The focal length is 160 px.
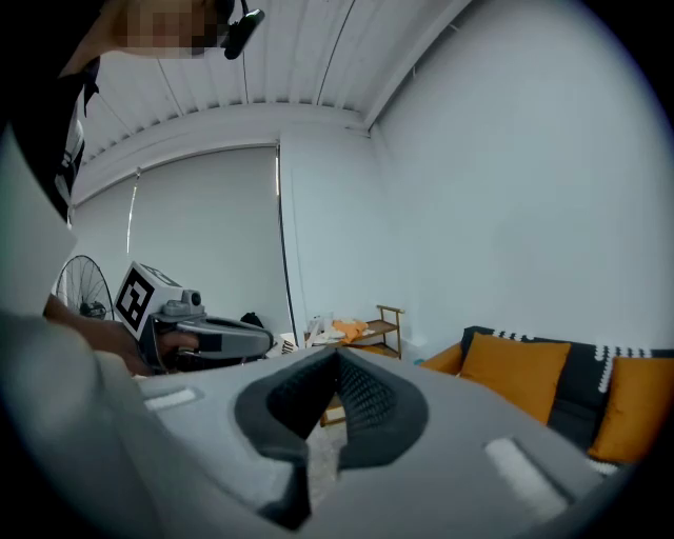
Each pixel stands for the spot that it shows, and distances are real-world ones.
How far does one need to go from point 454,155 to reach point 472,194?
0.330 m

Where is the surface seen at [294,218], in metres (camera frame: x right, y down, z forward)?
(-0.364, -0.417, 1.278)

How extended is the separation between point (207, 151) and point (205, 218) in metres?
0.788

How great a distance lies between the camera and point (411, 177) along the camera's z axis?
1.247m

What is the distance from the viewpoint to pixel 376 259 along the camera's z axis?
4.796 feet

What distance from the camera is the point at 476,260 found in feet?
2.732

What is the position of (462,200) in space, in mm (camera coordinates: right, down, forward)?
(847, -459, 869)

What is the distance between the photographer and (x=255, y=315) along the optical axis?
1.262 meters

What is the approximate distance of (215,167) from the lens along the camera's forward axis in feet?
4.015

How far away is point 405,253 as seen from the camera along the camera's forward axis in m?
1.424

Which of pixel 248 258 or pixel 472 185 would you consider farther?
pixel 248 258

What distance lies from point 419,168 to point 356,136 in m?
0.913

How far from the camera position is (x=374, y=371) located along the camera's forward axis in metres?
0.072

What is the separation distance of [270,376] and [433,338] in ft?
4.912

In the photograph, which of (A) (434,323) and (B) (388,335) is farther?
(B) (388,335)

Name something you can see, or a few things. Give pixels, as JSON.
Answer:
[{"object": "cushions", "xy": [520, 373]}]

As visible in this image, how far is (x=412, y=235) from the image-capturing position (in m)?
1.335

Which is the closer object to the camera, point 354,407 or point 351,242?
point 354,407
